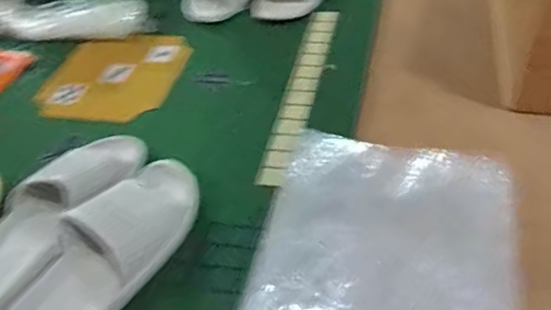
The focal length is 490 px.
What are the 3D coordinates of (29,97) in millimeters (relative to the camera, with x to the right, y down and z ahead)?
(-379, -96, 873)

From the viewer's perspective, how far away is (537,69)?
614mm

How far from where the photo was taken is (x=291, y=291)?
57.8 cm

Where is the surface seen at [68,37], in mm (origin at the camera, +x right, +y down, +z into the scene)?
(-349, -209, 933)

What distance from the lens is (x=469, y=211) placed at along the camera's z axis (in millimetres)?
598

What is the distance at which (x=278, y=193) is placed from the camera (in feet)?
2.115

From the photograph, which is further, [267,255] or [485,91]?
[485,91]

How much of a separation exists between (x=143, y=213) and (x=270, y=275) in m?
0.178

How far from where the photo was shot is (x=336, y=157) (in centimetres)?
66.7

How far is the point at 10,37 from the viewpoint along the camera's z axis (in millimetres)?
972

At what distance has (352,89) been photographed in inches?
30.14

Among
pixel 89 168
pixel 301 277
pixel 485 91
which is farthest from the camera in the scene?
pixel 485 91

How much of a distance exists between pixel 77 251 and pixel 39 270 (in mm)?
44

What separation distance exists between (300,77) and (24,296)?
45.5 cm

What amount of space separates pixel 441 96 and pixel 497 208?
245 mm

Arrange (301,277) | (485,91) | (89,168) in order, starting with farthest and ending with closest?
(485,91)
(89,168)
(301,277)

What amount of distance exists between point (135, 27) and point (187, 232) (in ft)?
1.478

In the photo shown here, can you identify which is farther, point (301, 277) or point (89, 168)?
point (89, 168)

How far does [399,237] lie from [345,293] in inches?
3.81

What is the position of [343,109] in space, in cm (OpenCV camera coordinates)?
(10.8, -7.0, 74.3)

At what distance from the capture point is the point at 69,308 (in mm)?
593

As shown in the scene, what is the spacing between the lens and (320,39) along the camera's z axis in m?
0.845
